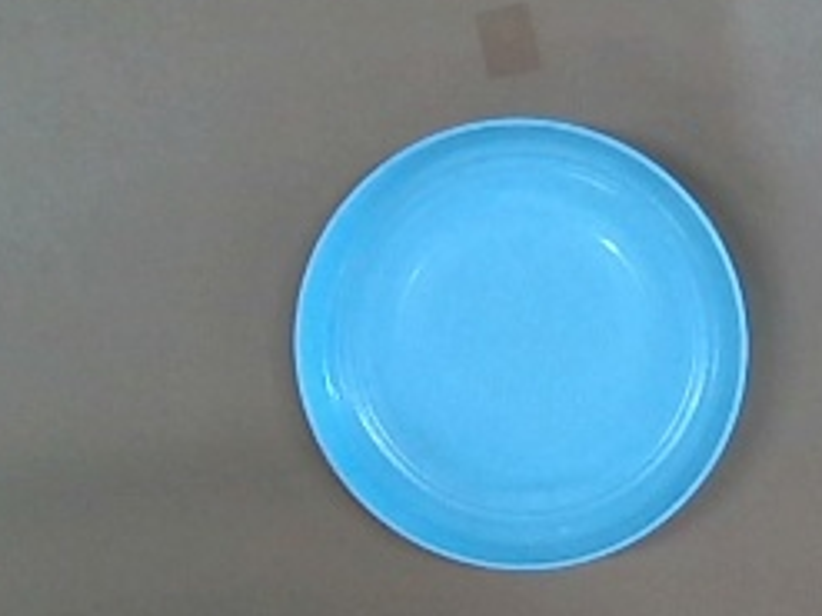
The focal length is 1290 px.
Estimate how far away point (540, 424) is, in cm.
58.3
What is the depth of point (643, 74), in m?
0.57
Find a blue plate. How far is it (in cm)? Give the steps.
Location: (520, 321)
Edges: (294, 344), (747, 344)
Span in pixels = 747 - 294 = 453 px
Physical span ≈ 19.7 cm
Distance from the camera = focal length × physical span / span in pixels = 1290 × 19.7 / 453 = 56.1 cm
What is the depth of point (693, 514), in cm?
59.1
